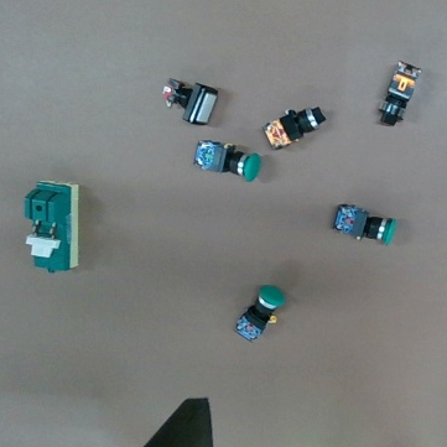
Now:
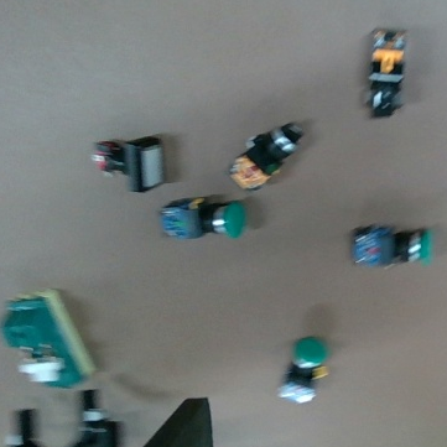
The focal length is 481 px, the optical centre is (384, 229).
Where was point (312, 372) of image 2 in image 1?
[269, 314]
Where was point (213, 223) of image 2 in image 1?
[237, 163]
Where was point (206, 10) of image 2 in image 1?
[288, 14]
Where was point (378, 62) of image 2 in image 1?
[396, 82]
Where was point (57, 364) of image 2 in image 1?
[56, 244]
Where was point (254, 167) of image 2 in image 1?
[282, 130]
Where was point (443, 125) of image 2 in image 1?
[428, 144]
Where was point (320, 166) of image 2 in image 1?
[329, 147]
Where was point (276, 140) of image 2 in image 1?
[306, 116]
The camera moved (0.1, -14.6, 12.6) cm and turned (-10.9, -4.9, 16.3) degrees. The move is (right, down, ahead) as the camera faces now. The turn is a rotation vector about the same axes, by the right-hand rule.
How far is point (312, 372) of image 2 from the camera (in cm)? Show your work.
Match in image 1: (269, 314)
Lens distortion: small
With the camera's turn undone = (269, 314) rotated by (10.9, 4.9, -16.3) degrees = (328, 244)
Shift in y = 244 - 372 = -128 px
Pixels from centre = 244 - 229 = 15 px
Depth = (focal length * move down - pixels from centre * move ahead) / shift = (481 * (-14.6) - 15 * 12.6) / (-128) = (-7022.6 - 189) / (-128) = -7211.6 / (-128) = 56.3 cm
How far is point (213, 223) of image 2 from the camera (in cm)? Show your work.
Match in image 1: (237, 163)
Lens distortion: small
With the camera's turn undone = (237, 163) rotated by (10.9, 4.9, -16.3) degrees = (250, 110)
Shift in y = 110 - 223 = -113 px
Pixels from centre = 110 - 229 = -119 px
Depth = (focal length * move down - pixels from centre * move ahead) / shift = (481 * (-14.6) - (-119) * 12.6) / (-113) = (-7022.6 - (-1499.4)) / (-113) = -5523.2 / (-113) = 48.9 cm
